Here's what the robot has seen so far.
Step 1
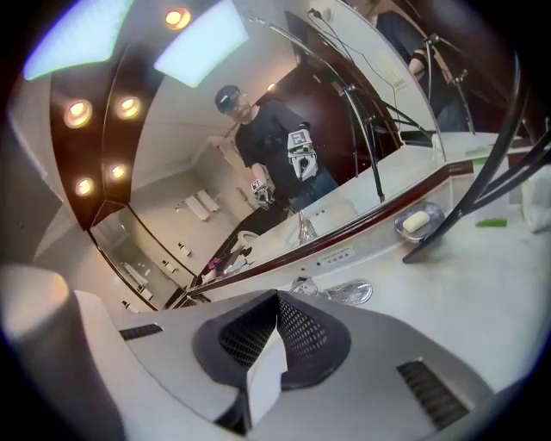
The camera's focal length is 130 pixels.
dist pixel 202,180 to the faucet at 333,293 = 210.0 centimeters.
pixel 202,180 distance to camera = 172.2 centimeters.
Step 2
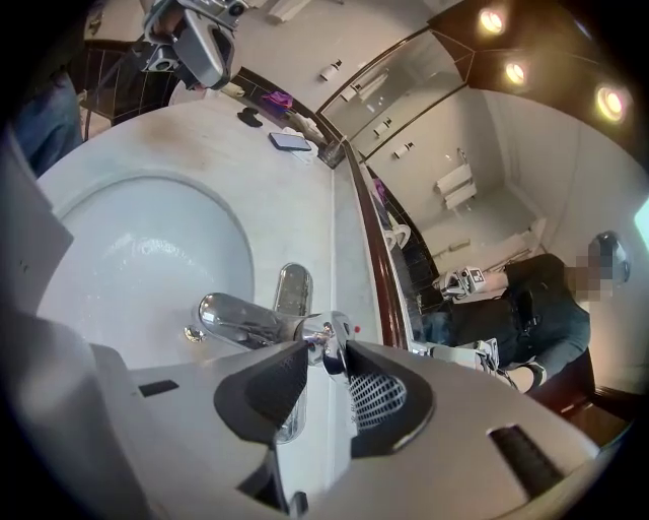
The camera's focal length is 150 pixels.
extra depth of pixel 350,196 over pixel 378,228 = 13.9 centimeters.
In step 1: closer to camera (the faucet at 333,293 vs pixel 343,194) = The faucet at 333,293.
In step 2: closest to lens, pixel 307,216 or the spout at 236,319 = The spout at 236,319.
